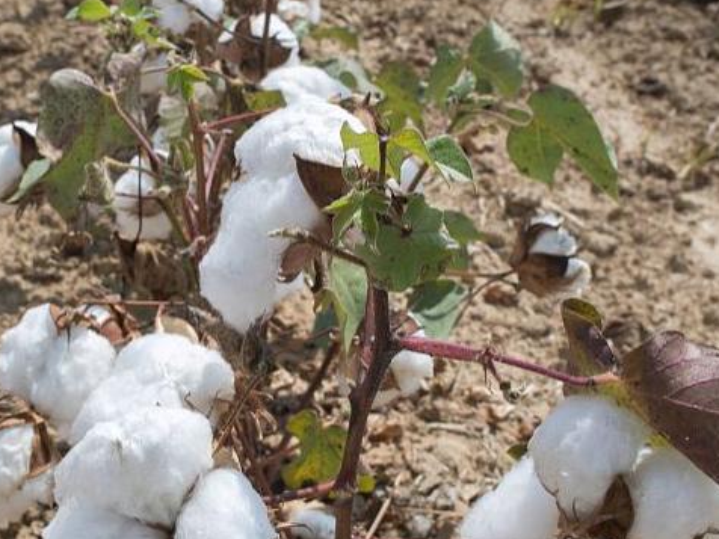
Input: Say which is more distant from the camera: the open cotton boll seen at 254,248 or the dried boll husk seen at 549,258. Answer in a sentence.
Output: I'd go with the dried boll husk.
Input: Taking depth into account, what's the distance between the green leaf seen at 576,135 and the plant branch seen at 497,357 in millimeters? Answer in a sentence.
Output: It comes to 242mm.
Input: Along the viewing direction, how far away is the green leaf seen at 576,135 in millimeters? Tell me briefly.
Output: 798mm.
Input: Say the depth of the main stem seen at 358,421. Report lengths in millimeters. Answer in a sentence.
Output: The depth is 618mm.
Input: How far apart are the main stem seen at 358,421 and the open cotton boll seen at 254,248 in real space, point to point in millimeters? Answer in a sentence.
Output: It's about 76mm.
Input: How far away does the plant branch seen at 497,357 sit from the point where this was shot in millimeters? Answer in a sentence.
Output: It's 585mm away.
